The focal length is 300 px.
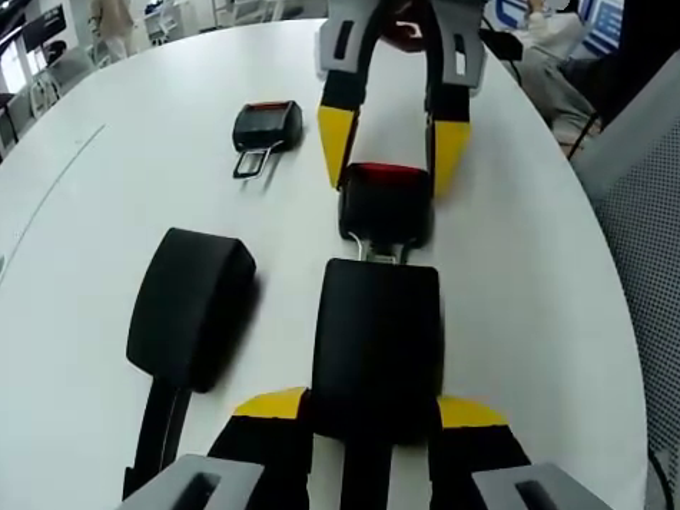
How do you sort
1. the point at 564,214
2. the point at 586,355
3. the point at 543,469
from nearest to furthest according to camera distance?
1. the point at 543,469
2. the point at 586,355
3. the point at 564,214

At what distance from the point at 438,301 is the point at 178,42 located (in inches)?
30.13

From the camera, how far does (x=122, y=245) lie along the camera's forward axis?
0.176 metres

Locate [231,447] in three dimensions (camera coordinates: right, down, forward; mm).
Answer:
(-33, 56, 71)

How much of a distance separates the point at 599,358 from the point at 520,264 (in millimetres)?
80

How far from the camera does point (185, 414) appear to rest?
119 millimetres

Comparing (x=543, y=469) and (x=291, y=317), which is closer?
(x=543, y=469)

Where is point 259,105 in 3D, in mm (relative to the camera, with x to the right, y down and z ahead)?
(-67, -120, 218)

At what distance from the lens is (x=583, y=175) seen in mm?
211

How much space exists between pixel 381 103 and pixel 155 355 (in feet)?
0.872

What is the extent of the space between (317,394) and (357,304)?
0.126ft

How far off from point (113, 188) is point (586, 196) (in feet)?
1.352

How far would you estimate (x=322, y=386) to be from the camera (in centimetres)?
10.5

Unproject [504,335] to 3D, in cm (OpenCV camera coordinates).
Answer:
(8.4, 4.3, 13.6)

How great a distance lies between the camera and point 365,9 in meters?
0.133

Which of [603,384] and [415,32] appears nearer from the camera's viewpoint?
[603,384]

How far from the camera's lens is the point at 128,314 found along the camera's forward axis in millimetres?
147

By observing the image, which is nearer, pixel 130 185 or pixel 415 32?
pixel 415 32

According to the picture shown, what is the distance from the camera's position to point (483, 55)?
5.35 inches

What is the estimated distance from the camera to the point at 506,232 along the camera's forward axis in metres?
0.173

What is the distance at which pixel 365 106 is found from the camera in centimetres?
25.5

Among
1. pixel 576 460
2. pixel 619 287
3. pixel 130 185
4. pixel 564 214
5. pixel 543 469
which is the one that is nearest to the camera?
pixel 543 469

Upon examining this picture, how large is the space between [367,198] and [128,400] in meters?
0.173
